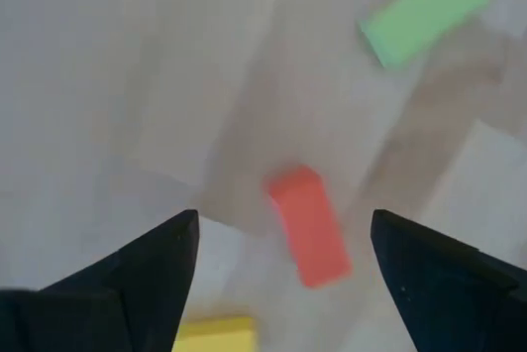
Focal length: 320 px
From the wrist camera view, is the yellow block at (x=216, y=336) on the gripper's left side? yes
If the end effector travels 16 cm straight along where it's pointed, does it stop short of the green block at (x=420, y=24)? no
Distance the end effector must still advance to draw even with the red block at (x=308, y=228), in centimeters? Looks like 6 cm.
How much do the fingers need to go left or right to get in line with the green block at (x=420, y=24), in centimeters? About 8 cm right, I think.
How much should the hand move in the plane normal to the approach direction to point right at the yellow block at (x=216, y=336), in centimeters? Go 3 cm left and 12 cm down.
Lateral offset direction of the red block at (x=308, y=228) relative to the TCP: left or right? Hmm, right.
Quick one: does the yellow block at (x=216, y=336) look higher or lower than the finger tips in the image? The yellow block at (x=216, y=336) is lower in the image.
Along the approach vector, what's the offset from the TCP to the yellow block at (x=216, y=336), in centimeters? Still 6 cm.
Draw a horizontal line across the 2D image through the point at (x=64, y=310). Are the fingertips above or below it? In the 2D image, the fingertips are above the point at (x=64, y=310).
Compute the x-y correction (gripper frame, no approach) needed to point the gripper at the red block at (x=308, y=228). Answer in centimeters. It's 2 cm right and 3 cm down.
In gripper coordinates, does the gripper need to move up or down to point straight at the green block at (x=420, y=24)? Move up.
